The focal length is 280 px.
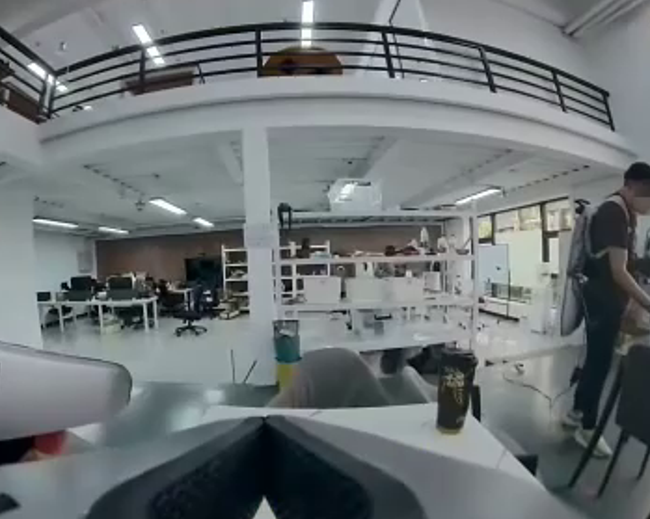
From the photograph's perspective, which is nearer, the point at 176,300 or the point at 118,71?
the point at 118,71

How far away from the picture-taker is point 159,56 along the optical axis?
8.017ft

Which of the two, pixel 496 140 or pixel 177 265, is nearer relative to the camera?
pixel 496 140

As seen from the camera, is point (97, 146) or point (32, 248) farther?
point (32, 248)

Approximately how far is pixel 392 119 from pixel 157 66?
2.663m

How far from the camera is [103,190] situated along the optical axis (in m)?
3.603

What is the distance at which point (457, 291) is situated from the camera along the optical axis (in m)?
2.766

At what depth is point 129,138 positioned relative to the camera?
7.224ft

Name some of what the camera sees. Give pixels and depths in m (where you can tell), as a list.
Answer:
- cup (457,391): 0.572 m
- person (613,279)

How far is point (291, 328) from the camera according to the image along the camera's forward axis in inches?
90.60

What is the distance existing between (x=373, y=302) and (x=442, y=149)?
2.460 m

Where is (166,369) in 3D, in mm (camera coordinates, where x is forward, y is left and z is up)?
(3083, 2009, -1425)

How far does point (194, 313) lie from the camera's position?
532.5 centimetres

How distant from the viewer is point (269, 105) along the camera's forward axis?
2364mm

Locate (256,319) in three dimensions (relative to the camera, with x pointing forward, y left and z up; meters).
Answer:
(2.326, 0.582, -0.512)

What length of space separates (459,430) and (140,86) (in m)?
3.643

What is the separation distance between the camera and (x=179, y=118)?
7.410 ft

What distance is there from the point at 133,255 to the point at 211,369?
12.343ft
